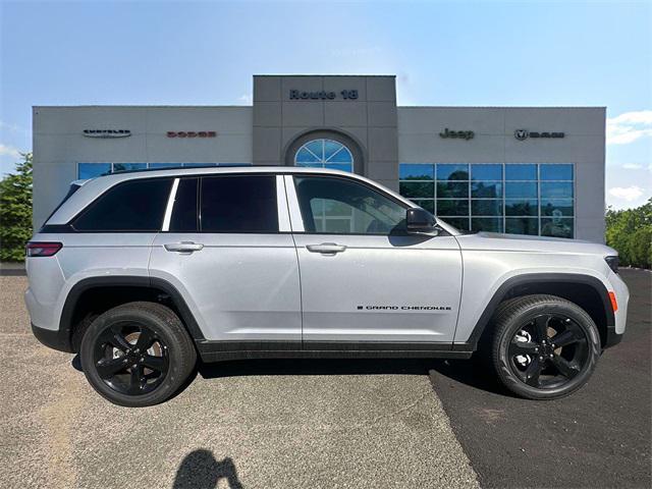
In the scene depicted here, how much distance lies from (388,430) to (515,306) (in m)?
1.45

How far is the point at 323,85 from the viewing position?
53.1 ft

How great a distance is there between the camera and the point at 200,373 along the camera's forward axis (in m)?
3.48

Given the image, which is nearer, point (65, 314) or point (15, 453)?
point (15, 453)

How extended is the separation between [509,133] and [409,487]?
17918mm

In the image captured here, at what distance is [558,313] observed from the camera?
294 cm

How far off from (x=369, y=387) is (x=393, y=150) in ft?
47.2

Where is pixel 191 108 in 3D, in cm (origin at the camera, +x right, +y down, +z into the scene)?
(-622, -626, 1645)

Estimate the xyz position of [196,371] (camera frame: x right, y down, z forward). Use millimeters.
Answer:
(-1260, 1230, 3465)

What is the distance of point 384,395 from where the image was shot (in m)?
3.00

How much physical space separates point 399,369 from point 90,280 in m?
2.85

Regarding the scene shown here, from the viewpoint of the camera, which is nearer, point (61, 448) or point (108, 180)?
point (61, 448)

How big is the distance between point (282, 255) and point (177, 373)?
49.7 inches

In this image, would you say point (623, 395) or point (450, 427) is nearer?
point (450, 427)

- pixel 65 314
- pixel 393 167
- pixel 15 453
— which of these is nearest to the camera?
pixel 15 453

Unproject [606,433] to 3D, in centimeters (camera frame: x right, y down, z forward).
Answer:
(197, 133, 251)

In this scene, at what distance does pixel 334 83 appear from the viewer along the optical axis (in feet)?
53.2

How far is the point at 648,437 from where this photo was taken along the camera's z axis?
246 cm

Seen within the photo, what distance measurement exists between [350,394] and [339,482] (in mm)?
993

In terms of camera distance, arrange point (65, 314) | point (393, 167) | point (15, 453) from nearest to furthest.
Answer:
1. point (15, 453)
2. point (65, 314)
3. point (393, 167)

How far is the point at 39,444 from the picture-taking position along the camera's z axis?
2.38 metres

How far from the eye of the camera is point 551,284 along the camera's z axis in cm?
313

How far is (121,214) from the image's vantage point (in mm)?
2990
